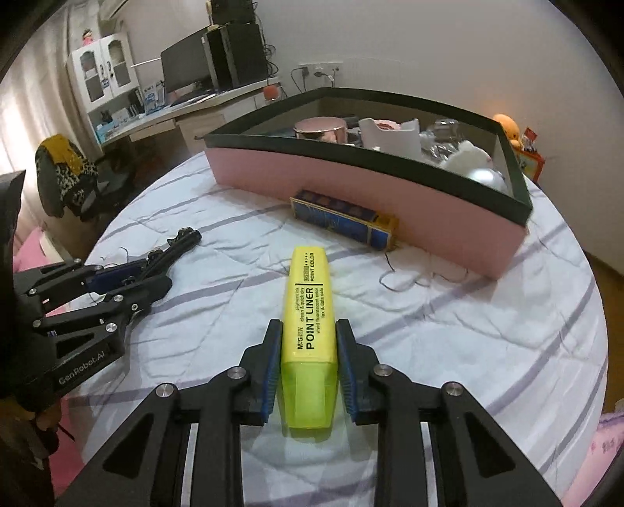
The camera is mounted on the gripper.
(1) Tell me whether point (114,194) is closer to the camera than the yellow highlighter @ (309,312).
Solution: nope
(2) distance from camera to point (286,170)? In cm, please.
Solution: ~17.4 cm
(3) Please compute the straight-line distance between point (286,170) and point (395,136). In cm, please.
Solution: ~9.1 cm
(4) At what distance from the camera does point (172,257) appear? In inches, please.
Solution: ~6.3 in
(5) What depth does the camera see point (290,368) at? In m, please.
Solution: ~0.099 m
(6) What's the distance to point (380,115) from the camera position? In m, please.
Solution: ~0.287 m
